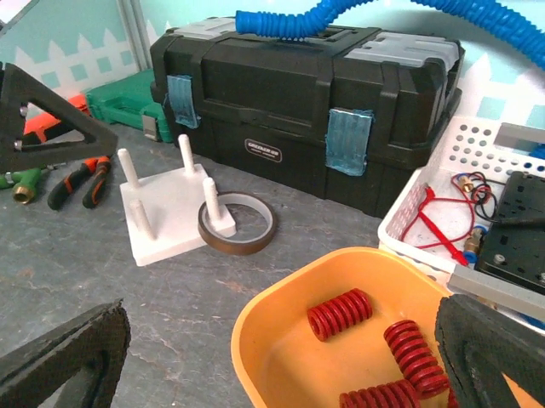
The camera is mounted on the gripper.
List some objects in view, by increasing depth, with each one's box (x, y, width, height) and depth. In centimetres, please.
red coiled hose: [384, 320, 66, 80]; 24.5 cm
orange plastic bin: [232, 247, 218, 161]; 27.4 cm
red coiled hose: [307, 288, 66, 54]; 27.8 cm
black metal plate: [475, 172, 70, 122]; 32.6 cm
black toolbox: [151, 18, 313, 199]; 34.3 cm
brown tape roll: [198, 191, 80, 64]; 36.5 cm
blue corrugated hose: [236, 0, 309, 70]; 36.9 cm
white peg stand: [118, 135, 119, 132]; 42.3 cm
white plastic basket: [378, 116, 167, 170]; 45.5 cm
green plastic case: [85, 70, 88, 73]; 65.3 cm

